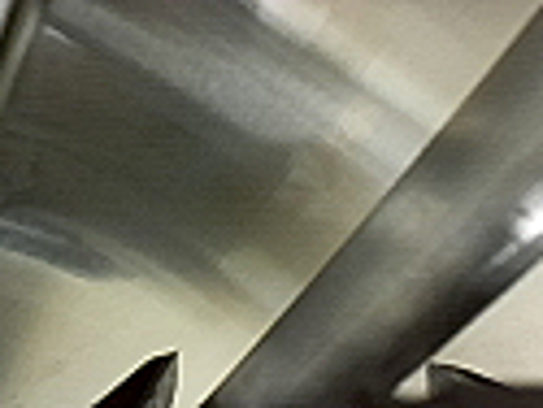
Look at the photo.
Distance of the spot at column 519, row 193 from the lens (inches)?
About 5.2 inches
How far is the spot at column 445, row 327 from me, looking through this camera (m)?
About 0.141 meters
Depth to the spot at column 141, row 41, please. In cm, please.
About 13.6 centimeters
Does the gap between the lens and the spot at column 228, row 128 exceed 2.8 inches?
Yes
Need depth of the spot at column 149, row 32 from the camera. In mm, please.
About 135 millimeters
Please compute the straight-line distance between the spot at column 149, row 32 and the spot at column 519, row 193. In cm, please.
About 13.5 centimeters
